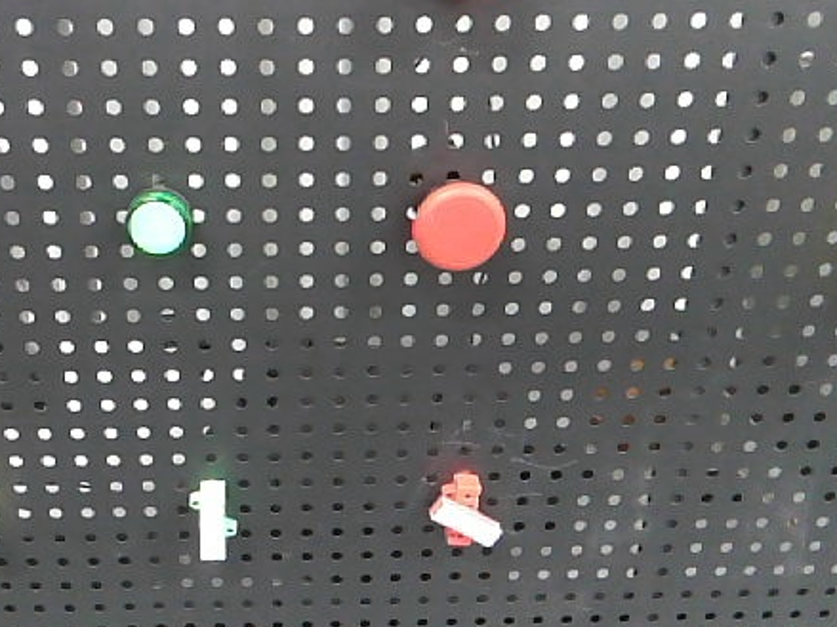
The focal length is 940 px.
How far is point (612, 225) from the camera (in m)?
0.42
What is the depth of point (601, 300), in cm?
43.2
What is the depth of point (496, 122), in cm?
39.3
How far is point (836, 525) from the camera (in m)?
0.49
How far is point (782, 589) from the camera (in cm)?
51.2
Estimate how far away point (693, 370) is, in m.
0.46
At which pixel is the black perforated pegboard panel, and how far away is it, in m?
(117, 303), 0.422 m
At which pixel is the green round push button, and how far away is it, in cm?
(159, 222), 39.4 cm
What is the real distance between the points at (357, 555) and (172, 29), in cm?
27.6
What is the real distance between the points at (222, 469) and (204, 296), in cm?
9.4
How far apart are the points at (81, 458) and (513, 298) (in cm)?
22.1
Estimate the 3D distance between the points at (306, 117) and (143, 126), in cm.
6.7
